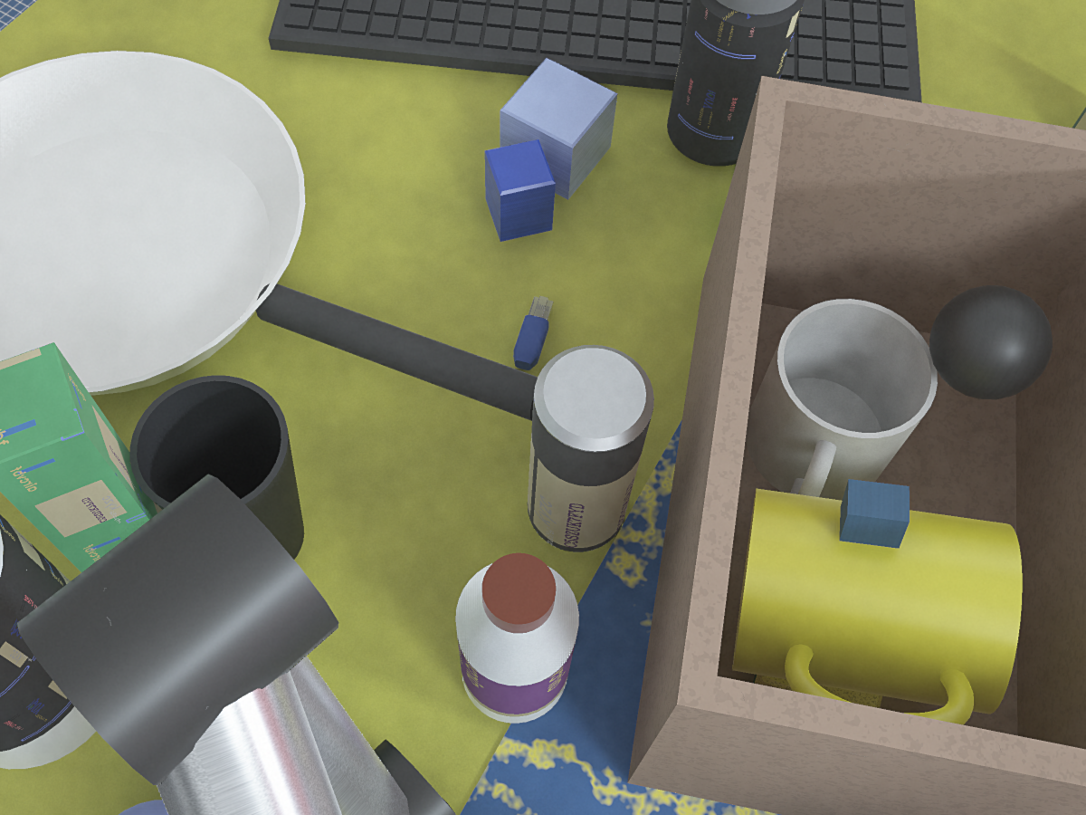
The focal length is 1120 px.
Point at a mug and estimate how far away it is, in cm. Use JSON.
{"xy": [881, 607], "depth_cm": 47.2}
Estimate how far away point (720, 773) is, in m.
0.482
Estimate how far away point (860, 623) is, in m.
0.474
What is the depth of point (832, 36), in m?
0.756
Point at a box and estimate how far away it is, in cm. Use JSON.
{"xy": [65, 459], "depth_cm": 42.6}
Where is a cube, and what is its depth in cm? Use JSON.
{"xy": [561, 121], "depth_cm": 66.8}
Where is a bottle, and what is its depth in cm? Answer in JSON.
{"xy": [516, 637], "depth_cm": 46.2}
